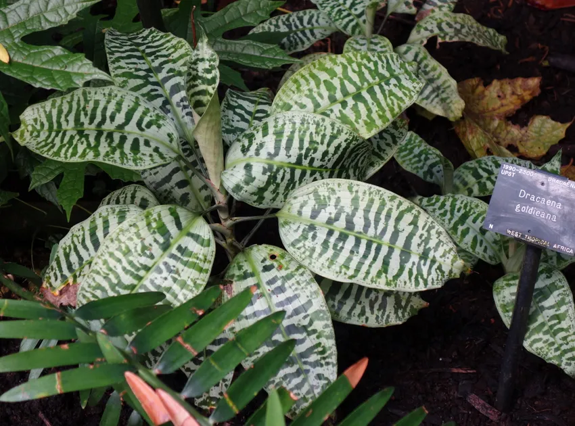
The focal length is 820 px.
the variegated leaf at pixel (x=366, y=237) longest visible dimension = 169 millimetres
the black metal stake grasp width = 14 millimetres
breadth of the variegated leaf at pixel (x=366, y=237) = 86 millimetres
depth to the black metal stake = 763 millimetres
